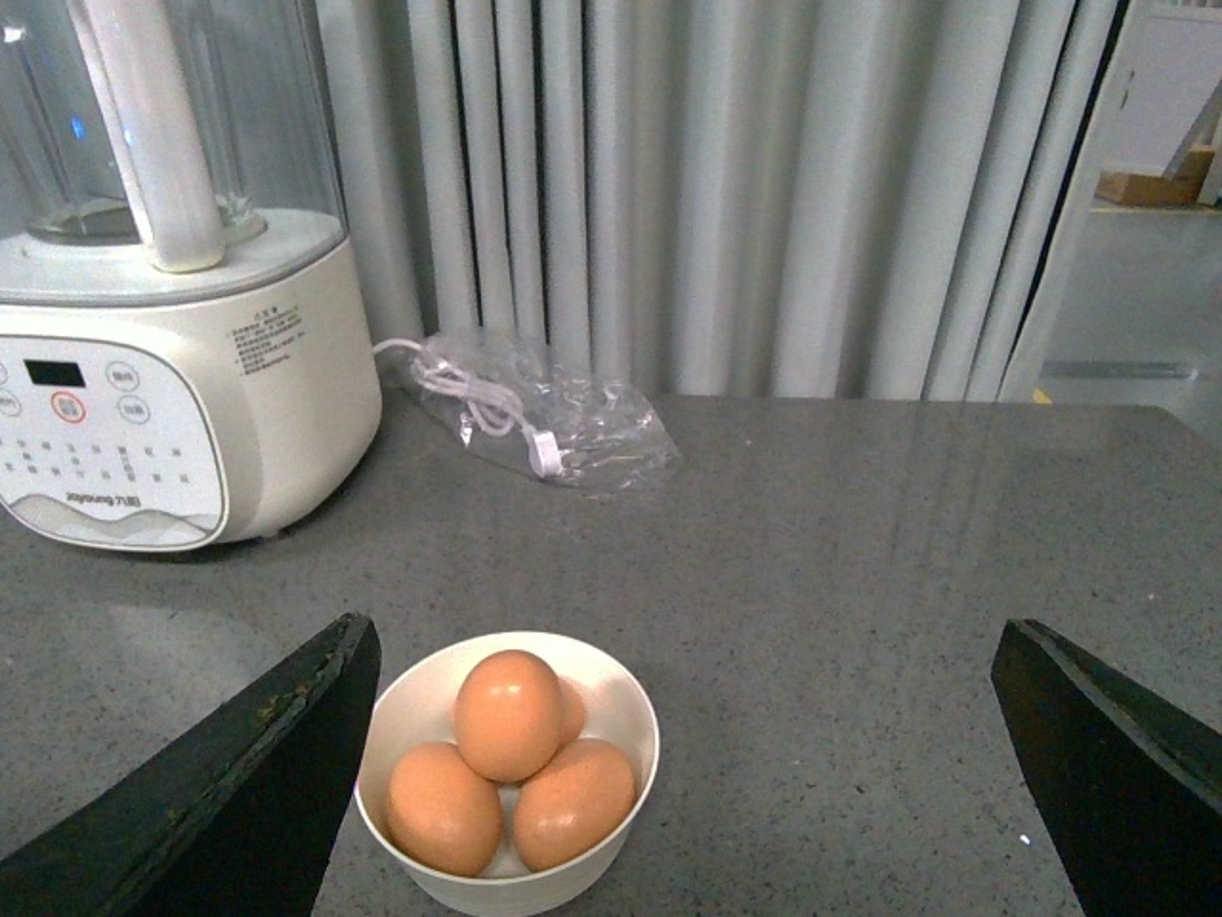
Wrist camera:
Q1. If a spotlight sweeping sideways lit the white blender at (188, 377) first and then the egg at (443, 810), which way was it moving, left or right?
A1. right

Q2. If this picture were rotated 180 degrees, would the egg at (443, 810) end up to the right or left of the white blender at (188, 377)?
A2. left

